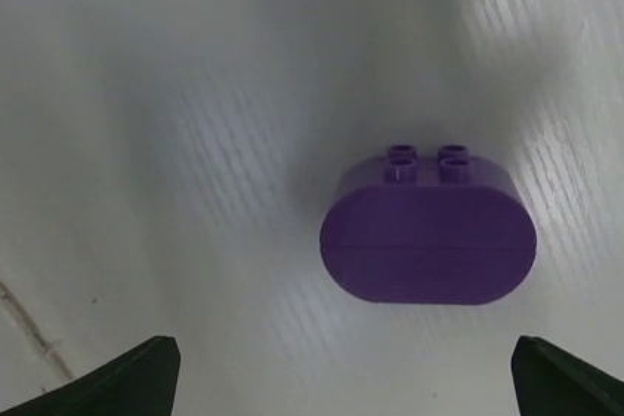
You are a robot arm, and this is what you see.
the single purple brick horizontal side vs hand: Right
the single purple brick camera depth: 16 centimetres
